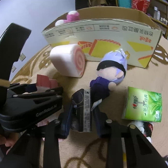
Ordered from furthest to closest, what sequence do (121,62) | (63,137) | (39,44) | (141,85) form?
(39,44) > (141,85) > (121,62) > (63,137)

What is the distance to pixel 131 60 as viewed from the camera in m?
0.151

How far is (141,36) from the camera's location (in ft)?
0.294

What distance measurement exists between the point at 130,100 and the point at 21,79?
0.369 metres

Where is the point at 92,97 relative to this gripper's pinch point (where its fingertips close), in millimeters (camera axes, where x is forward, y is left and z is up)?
(-11, -14, 19)

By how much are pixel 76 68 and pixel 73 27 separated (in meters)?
0.080

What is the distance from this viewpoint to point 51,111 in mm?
87

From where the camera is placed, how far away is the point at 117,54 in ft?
0.421

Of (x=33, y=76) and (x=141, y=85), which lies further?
(x=33, y=76)

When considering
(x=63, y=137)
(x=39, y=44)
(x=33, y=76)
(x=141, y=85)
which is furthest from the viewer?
(x=39, y=44)

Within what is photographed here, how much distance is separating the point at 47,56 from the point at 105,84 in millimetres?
262

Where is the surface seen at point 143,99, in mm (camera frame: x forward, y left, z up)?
(99, -95, -23)

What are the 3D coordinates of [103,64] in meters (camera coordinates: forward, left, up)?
(0.128, -0.032, 0.032)

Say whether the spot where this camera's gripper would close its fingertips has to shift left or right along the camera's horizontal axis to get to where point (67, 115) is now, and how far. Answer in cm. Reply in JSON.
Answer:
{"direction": "left", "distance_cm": 1.8}

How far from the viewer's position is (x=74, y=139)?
121 mm

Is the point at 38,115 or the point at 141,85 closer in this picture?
the point at 38,115

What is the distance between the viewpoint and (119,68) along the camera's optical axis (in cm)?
11.4

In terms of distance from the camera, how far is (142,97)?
0.101m

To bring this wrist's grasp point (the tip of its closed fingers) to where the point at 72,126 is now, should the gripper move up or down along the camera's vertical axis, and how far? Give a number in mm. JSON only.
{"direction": "down", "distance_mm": 19}

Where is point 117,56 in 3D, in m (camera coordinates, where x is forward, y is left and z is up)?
(0.121, -0.057, 0.046)

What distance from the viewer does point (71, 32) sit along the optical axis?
126 mm

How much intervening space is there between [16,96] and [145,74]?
0.790 feet

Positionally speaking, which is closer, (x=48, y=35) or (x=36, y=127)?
(x=36, y=127)

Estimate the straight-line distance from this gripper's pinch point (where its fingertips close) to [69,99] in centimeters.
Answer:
4.5

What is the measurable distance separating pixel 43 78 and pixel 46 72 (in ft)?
0.248

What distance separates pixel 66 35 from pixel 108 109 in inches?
6.44

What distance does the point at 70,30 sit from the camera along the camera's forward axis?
122 millimetres
